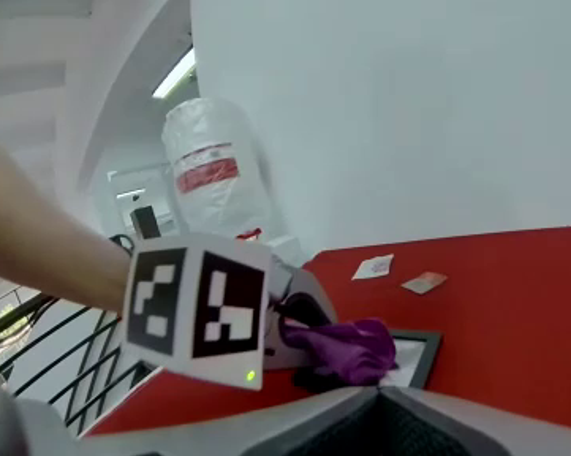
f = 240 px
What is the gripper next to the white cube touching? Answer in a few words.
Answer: a bunched-up purple cloth
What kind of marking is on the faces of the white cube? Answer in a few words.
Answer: black square patterns with white blocks
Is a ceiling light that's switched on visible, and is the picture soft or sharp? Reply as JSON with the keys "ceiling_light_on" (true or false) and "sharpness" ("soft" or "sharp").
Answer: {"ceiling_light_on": true, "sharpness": "soft"}
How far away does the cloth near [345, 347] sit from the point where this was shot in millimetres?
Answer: 196 millimetres.
